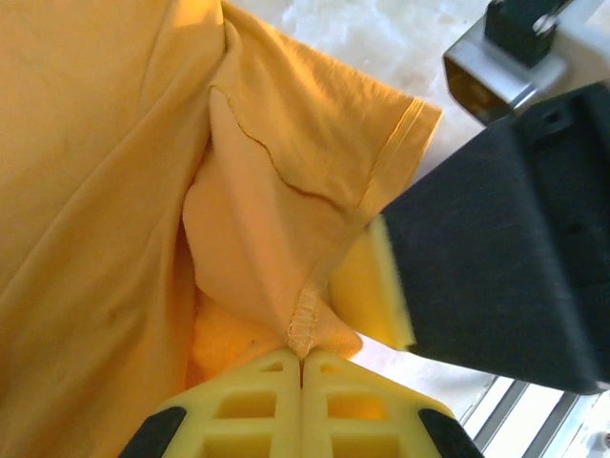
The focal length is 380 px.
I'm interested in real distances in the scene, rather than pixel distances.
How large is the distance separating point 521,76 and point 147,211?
19.8 cm

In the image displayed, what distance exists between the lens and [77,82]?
24.7 cm

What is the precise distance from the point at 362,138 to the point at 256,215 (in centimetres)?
10.3

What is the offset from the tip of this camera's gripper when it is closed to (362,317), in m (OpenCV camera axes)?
(0.020, -0.006, 0.031)

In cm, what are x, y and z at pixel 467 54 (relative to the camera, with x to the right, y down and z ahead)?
(6.5, -6.8, 14.3)

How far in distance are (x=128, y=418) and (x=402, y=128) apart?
0.239 meters

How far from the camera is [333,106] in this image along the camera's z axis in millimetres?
254

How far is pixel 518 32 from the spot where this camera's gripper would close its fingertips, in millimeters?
126

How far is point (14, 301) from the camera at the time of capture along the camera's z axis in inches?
7.84

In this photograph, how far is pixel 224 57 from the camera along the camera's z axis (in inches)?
9.99

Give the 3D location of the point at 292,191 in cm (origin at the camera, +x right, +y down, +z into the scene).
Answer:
(-0.4, -2.5, 23.4)

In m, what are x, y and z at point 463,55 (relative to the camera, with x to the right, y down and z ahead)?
(0.064, -0.068, 0.143)

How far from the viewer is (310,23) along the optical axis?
28.4 cm

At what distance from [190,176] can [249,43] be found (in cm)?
10.9

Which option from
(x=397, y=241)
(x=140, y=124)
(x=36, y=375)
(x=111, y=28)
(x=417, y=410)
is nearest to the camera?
(x=417, y=410)

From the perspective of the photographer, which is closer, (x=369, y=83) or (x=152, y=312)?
(x=152, y=312)

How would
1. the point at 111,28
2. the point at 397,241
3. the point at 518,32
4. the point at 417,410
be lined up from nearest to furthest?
the point at 417,410
the point at 397,241
the point at 518,32
the point at 111,28

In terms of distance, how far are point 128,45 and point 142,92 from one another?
0.132 ft

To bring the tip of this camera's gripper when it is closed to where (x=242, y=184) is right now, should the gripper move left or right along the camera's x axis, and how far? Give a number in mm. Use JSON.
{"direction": "left", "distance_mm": 31}

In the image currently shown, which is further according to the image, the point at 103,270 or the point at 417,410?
the point at 103,270

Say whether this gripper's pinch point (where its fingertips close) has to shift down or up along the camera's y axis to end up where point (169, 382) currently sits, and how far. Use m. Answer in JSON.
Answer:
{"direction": "down", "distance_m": 0.043}

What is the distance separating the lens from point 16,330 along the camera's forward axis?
198 mm

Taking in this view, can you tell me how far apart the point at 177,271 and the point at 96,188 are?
6.9 centimetres

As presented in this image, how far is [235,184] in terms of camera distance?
0.663 feet

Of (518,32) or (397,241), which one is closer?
(397,241)

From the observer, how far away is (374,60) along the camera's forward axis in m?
0.283

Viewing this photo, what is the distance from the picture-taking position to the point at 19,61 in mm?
248
